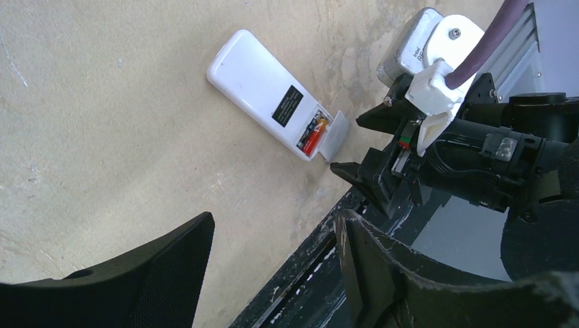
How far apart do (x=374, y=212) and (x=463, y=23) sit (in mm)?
265

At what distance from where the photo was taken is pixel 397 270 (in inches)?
2.90

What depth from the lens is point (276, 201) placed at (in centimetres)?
30.0

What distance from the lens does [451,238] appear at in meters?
0.488

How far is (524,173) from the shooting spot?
7.16 inches

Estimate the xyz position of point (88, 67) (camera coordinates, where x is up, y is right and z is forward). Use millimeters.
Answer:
(69, -142, 201)

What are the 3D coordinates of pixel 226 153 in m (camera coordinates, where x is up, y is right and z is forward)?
(0.012, -0.061, 0.264)

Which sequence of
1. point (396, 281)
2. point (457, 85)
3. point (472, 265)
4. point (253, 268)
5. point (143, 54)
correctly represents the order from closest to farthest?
point (396, 281) < point (457, 85) < point (143, 54) < point (253, 268) < point (472, 265)

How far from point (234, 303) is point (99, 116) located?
0.673 feet

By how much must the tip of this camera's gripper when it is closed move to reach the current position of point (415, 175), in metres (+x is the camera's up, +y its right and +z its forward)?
(0.018, 0.094, 0.059)

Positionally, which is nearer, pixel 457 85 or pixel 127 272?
pixel 127 272

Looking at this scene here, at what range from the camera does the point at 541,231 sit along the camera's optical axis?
130mm

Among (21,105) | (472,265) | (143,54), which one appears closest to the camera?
(21,105)

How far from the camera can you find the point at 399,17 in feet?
1.187

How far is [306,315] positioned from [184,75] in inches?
11.20

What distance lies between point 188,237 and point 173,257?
14mm

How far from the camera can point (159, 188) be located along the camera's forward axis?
0.236 meters

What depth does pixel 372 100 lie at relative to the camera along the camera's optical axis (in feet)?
1.168

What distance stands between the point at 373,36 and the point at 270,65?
15.6 cm

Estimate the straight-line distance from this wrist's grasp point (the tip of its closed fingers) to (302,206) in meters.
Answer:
0.172

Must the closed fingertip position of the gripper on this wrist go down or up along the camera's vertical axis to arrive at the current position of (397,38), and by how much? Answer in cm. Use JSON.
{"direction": "up", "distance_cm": 9.6}

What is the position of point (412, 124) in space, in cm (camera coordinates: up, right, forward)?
(2.9, 7.9, 19.7)

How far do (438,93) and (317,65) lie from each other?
0.606 feet

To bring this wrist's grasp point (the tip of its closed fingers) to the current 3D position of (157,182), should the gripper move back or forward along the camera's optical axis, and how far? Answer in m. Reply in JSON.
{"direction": "forward", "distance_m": 0.086}

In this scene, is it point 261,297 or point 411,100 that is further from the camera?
point 261,297

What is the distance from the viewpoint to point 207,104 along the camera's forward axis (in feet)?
0.816

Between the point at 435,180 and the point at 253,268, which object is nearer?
the point at 435,180
